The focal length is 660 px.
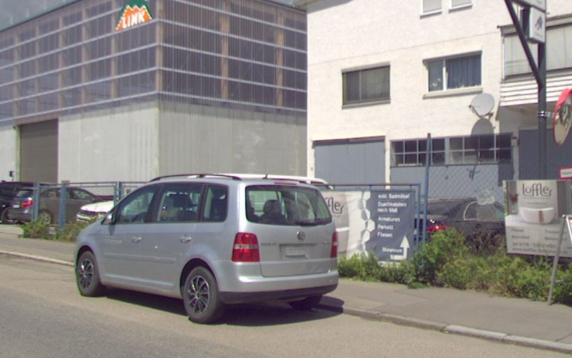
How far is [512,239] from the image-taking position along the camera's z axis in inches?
352

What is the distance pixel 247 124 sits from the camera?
3830cm

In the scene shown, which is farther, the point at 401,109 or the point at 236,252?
the point at 401,109

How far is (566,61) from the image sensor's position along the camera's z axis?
61.3ft

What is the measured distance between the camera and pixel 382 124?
25.4 meters

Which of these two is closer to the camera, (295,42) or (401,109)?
(401,109)

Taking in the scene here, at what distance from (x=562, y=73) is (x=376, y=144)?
836 cm

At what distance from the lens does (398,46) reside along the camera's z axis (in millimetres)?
24841

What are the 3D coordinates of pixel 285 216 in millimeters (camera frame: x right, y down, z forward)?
(9, 435, 8029)

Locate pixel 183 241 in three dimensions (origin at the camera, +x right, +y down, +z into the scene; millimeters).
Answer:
(-1137, 691, 7708)

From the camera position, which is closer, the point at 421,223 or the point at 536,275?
the point at 536,275

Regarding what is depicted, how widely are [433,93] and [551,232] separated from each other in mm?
16100

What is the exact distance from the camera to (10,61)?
55.6 m

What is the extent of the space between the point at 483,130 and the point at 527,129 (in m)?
1.64

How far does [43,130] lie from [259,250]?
40.8m

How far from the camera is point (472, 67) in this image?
23.2 m

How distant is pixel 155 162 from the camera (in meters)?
34.5

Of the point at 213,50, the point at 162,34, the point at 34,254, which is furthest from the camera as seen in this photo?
the point at 213,50

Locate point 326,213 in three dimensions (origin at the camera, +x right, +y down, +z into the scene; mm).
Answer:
(503, 398, 7971)

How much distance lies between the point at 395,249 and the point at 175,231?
3.90 meters

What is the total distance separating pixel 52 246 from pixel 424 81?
45.0ft

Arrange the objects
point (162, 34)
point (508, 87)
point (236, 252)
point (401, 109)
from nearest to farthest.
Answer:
point (236, 252) → point (508, 87) → point (401, 109) → point (162, 34)

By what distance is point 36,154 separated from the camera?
45.3m
